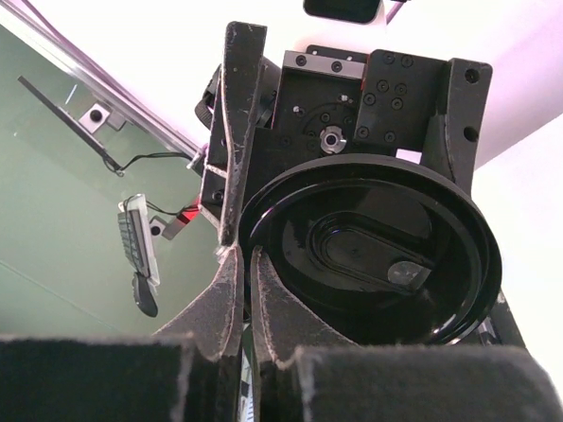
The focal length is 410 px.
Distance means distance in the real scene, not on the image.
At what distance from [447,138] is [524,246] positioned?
1.511ft

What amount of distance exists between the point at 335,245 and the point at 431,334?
48 millimetres

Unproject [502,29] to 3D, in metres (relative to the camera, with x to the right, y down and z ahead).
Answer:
(0.349, -0.287, 0.665)

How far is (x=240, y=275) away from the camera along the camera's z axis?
0.378 ft

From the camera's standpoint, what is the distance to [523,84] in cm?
71.3

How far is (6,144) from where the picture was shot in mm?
1725

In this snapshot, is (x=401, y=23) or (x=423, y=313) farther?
(x=401, y=23)

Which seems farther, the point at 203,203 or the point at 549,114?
the point at 549,114

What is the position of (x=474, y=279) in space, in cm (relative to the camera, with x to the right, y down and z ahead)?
(6.4, 2.3, 13.9)

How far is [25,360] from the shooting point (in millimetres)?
31

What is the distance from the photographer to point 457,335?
5.88 inches

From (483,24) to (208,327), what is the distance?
743 mm

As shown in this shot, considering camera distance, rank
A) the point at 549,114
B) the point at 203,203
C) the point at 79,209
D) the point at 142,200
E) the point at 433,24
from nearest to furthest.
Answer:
the point at 203,203, the point at 433,24, the point at 549,114, the point at 142,200, the point at 79,209

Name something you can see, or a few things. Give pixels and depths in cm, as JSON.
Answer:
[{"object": "black lid", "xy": [374, 254], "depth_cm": 15.3}]

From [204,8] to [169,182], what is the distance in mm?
387

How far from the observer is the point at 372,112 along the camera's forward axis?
0.224 m

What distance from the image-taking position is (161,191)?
93.4 centimetres

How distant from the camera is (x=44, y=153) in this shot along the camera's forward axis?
1756 millimetres
